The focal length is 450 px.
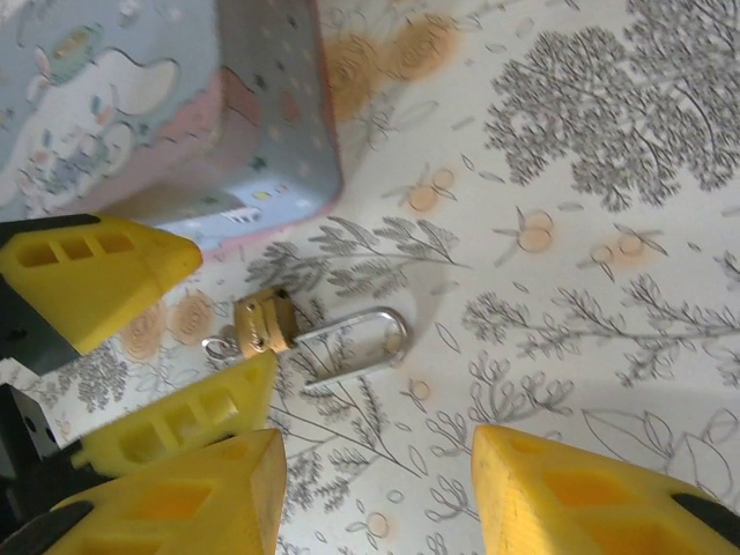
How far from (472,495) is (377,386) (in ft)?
0.172

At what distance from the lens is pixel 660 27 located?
15.1 cm

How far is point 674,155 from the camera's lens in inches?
5.66

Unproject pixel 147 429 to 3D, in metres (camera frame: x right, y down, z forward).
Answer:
(-0.062, 0.042, 0.123)

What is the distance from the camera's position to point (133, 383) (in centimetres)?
25.5

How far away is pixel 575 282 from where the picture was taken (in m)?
0.153

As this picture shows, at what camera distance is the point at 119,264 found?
0.158 m

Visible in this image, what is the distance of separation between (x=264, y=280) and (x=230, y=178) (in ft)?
0.230

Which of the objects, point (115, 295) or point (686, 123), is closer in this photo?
point (686, 123)

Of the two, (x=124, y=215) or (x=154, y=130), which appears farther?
(x=124, y=215)

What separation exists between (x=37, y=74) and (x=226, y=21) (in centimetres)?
11.0

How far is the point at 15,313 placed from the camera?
0.144 meters

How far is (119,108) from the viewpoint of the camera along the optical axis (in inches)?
6.45

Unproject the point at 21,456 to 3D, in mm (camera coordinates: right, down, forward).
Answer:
(-102, 52, 129)

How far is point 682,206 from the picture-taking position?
5.55 inches

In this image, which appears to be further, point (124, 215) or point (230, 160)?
point (124, 215)

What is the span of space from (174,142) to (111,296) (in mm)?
63

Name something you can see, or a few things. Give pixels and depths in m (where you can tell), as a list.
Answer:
- padlock (264, 324): 0.198 m
- small silver ring (217, 343)
